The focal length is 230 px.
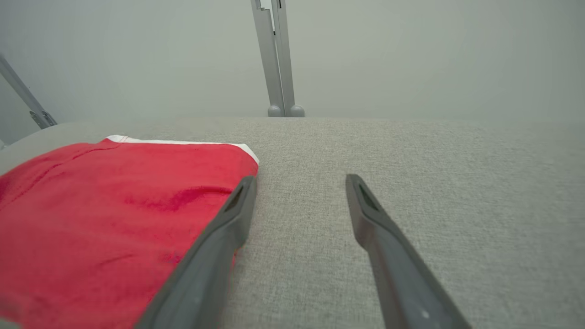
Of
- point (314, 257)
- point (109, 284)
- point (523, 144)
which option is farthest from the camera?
point (523, 144)

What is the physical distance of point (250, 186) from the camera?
0.10 meters

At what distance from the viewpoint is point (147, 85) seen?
2.271 ft

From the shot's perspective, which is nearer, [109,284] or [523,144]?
[109,284]

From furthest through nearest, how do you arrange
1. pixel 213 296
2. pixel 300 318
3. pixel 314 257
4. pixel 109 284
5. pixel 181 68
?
pixel 181 68 → pixel 314 257 → pixel 300 318 → pixel 109 284 → pixel 213 296

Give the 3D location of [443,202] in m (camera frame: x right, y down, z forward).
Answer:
(0.120, 0.031, 0.176)

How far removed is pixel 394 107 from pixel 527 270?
1.664ft

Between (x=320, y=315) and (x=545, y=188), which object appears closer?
(x=320, y=315)

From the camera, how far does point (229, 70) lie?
0.60 m

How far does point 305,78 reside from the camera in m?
0.58

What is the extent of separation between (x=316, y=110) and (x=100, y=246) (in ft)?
1.89

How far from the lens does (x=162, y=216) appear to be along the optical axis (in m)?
0.14

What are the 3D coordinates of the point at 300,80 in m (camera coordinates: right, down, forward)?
(0.024, -0.216, 0.582)

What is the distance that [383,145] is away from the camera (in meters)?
0.24

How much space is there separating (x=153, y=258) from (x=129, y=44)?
74.1 cm

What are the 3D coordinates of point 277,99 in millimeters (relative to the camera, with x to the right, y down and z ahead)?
(-39, -179, 632)

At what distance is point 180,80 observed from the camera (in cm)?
65.5

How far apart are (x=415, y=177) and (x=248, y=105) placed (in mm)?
550

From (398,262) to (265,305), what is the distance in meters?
0.10

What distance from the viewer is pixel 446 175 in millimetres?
199

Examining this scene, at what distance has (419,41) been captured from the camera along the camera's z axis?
473 millimetres

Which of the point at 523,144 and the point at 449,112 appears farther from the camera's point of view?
the point at 449,112

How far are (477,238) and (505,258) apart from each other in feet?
0.06
